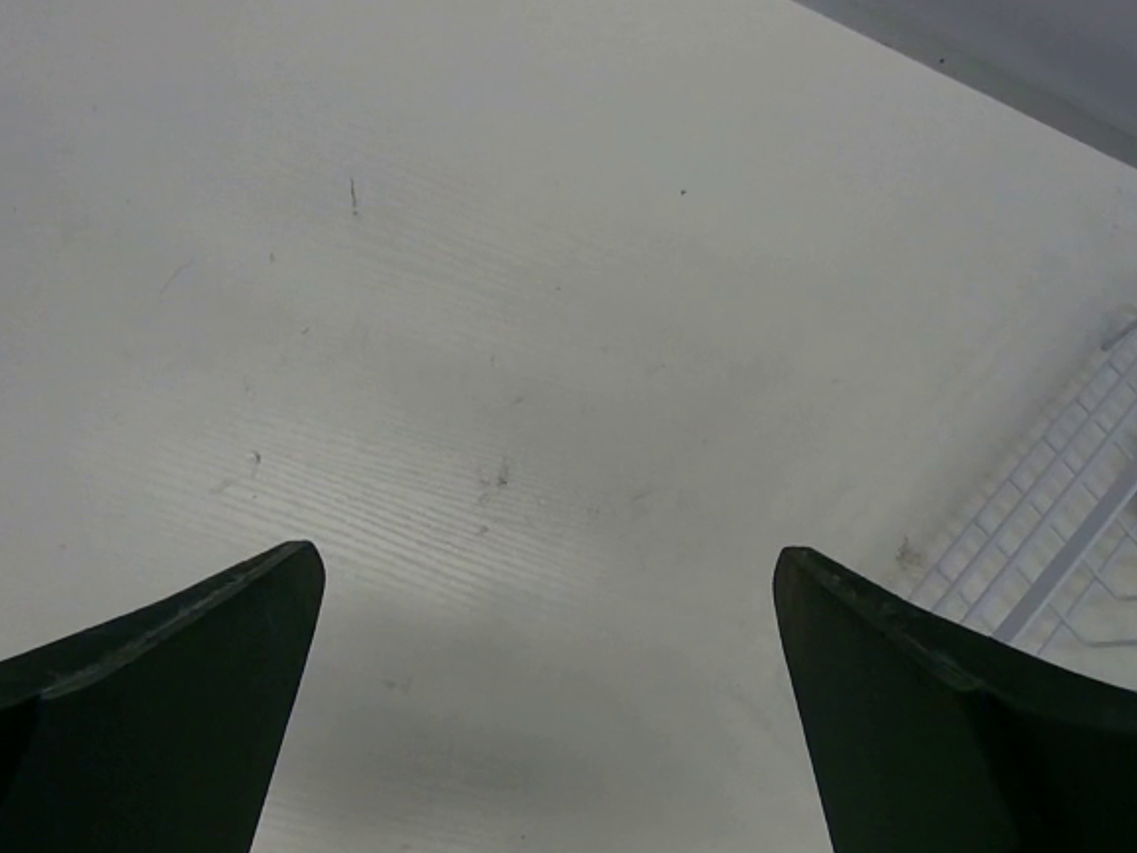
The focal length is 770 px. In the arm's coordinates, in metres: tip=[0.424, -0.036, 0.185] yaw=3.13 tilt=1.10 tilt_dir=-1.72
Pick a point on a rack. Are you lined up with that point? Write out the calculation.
Rack: at (1078, 542)
Where the gripper would land if it went straight down: (451, 593)
Offset right in the picture ≈ 0.190 m
Offset up in the picture ≈ 0.015 m
Picture right, in the arm's axes = (cos(yaw), sin(yaw)) = (cos(3.13), sin(3.13)) = (-1.000, 0.012)
Picture up, in the arm's axes = (-sin(yaw), cos(yaw)) = (-0.012, -1.000)
Move = offset right · picture right + offset up · picture up = 0.190 · (-1.000, 0.012) + 0.015 · (-0.012, -1.000) = (-0.190, -0.013) m
Goal = tip + move = (0.424, -0.036) + (-0.190, -0.013) = (0.234, -0.049) m
Length of the move = √((-0.190)² + (-0.013)²) = 0.190 m
Lined up (within 0.02 m)? 0.190 ≥ 0.02, so no
